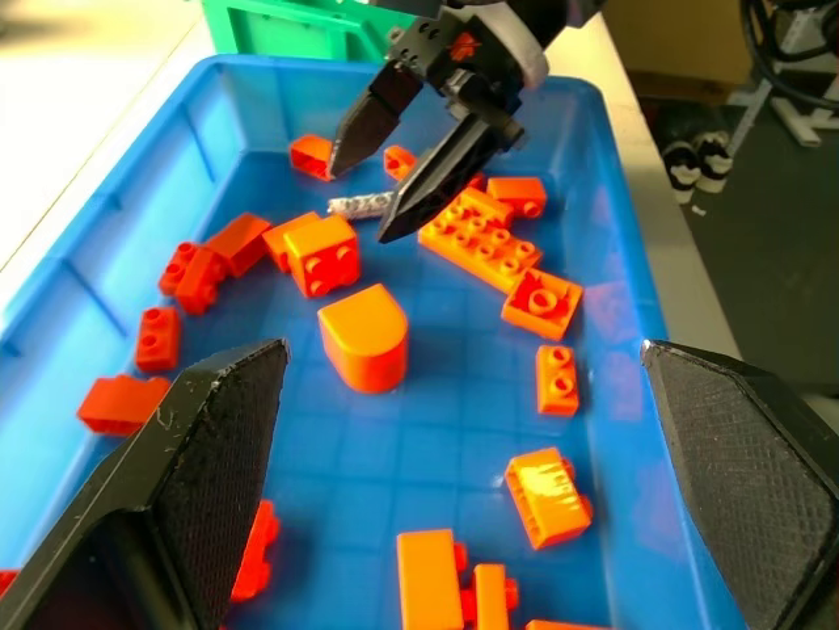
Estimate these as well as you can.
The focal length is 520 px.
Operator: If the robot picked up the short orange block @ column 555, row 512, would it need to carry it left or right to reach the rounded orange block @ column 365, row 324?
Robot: Left.
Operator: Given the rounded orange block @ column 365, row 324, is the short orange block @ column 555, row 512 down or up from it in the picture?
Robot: Down.
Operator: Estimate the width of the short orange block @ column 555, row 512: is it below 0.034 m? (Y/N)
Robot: Y.
